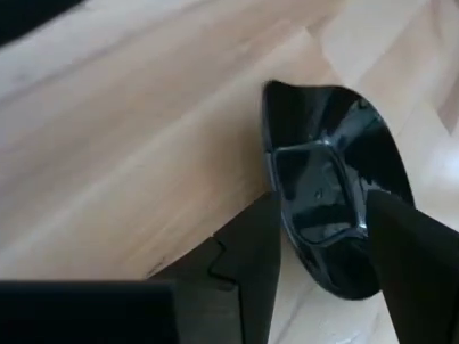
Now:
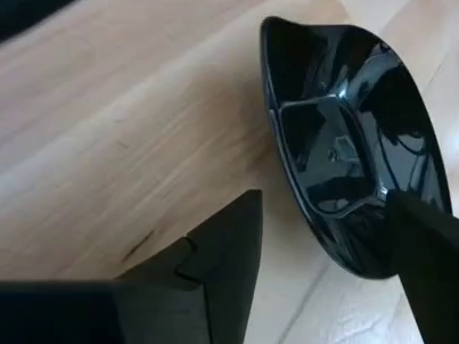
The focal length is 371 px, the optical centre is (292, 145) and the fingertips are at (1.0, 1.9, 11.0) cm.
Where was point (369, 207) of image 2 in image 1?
[349, 238]
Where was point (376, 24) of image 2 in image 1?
[356, 74]
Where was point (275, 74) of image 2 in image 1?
[272, 125]
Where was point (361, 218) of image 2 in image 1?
[342, 247]
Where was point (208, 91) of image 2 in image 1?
[213, 140]
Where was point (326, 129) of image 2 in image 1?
[314, 170]
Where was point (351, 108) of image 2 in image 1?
[335, 153]
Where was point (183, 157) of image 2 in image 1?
[191, 196]
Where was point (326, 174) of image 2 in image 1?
[309, 210]
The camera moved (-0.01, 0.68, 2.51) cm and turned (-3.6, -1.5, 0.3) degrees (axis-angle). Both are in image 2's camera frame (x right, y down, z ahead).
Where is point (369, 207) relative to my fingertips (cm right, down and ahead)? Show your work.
Same point in image 1: (349, 238)
Lens distortion: small, but there's too little parallax to triangulate reliably
Depth ≈ 14.3 cm
Right of the camera = (x - centre x) · depth / focal length = (369 - 292) · 14.3 / 371 = 3.0 cm
Down from the camera = (y - centre y) · depth / focal length = (207 - 145) · 14.3 / 371 = 2.4 cm
Offset = (right, down, depth) - fingertips = (3.0, 2.4, 14.3) - (1.0, 1.9, 11.0) = (2.0, 0.5, 3.3) cm
Between the fingers? no
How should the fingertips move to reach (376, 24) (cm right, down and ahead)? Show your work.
Same point in image 1: (356, 74)
Lens distortion: small
Corrected for the turn = (356, 74) rotated by (3.6, 1.5, -0.3) degrees = (367, 49)
Parallax in y = 49 - 24 = 25 px
Pixels from centre = 49 - 145 = -96 px
Depth = (focal length · move down - pixels from centre · move ahead) / parallax = (371 · 0.68 - (-96) · 2.51) / 25 = (252.28 - (-240.96)) / 25 = 493.24 / 25 = 19.7 cm
Right of the camera = (x - centre x) · depth / focal length = (376 - 292) · 19.7 / 371 = 4.5 cm
Down from the camera = (y - centre y) · depth / focal length = (24 - 145) · 19.7 / 371 = -6.4 cm
Offset = (right, down, depth) - fingertips = (4.5, -6.4, 19.7) - (1.0, 1.9, 11.0) = (3.5, -8.3, 8.7) cm
Between the fingers? no
